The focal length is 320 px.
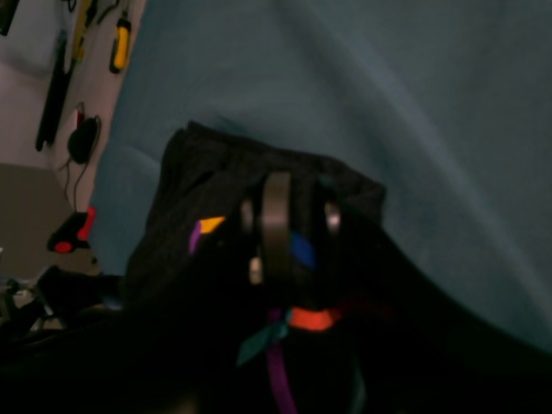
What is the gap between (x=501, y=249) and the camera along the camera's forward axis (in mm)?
106

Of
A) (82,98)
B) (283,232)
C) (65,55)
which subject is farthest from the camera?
(65,55)

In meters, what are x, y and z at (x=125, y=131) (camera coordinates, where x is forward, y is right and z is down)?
(0.508, -0.232, -0.117)

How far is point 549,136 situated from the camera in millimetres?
101

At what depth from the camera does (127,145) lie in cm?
49.0

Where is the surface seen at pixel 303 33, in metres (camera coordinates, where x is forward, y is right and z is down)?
(0.212, 0.019, -0.117)

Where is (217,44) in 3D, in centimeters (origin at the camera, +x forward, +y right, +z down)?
(31.4, -5.6, -15.9)

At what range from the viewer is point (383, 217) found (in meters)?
0.144

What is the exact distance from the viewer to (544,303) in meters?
0.095

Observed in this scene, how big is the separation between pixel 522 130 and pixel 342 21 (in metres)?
0.125

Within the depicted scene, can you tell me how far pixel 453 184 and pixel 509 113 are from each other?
0.032 meters

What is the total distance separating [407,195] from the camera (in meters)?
0.136

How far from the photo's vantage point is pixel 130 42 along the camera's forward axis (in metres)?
0.622

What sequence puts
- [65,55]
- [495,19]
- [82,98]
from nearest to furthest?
[495,19], [82,98], [65,55]

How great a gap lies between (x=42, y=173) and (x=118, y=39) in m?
0.878

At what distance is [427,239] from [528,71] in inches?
2.85

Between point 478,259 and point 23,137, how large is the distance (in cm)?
182.8

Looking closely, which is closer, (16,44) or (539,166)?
(539,166)

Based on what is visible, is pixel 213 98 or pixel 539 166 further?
pixel 213 98

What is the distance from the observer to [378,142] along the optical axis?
0.152 m

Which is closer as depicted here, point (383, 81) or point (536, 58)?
point (536, 58)

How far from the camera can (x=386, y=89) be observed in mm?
154

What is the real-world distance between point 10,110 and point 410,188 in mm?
1810
